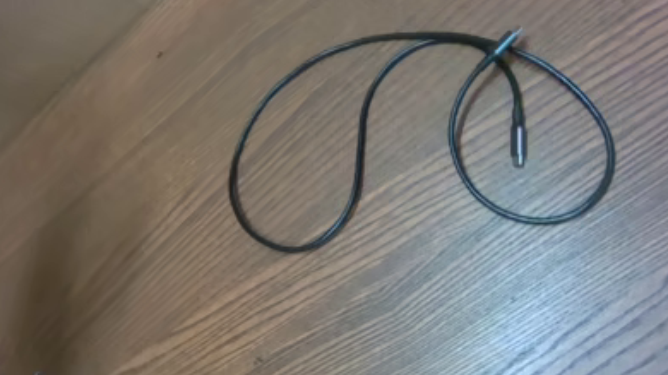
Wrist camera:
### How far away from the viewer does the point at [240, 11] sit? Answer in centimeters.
59 cm.

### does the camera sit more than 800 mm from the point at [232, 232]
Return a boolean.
False

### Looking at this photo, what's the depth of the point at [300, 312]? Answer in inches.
18 in.

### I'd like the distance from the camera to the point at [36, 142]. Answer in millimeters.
685 mm.

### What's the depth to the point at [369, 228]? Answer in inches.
18 in.

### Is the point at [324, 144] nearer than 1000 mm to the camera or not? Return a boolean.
True

